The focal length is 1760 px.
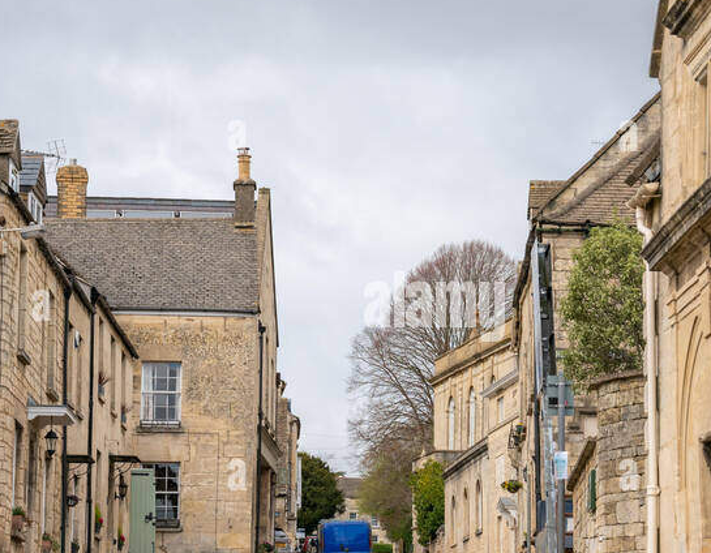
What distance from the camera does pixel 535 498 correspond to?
120 feet

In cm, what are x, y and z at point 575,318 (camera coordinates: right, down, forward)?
(372, 71, 2955)

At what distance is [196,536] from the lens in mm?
50528

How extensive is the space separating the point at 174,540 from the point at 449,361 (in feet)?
38.2

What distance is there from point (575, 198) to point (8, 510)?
1314cm

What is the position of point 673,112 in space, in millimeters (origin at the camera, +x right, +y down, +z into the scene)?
(3013, -1548, 16642)

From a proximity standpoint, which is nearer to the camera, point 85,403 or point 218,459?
point 85,403

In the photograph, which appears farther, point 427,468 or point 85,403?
point 427,468

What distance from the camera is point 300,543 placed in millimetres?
72012

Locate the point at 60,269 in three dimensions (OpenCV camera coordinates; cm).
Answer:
(-640, -14, 3864)

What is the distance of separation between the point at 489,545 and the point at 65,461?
41.7ft

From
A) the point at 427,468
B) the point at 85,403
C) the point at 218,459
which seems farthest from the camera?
the point at 427,468

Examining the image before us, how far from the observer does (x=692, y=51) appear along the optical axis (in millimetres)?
16226

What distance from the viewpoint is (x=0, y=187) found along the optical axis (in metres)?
33.0

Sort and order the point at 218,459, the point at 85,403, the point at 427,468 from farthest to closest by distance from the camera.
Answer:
1. the point at 427,468
2. the point at 218,459
3. the point at 85,403

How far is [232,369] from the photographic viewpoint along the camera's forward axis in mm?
51546

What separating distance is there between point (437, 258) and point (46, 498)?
99.4 ft

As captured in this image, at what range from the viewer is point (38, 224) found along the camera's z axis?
117 ft

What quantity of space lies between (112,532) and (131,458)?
2.01 m

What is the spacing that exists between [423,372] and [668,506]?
159 feet

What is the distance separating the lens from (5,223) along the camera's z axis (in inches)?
1321

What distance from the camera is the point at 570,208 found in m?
36.4
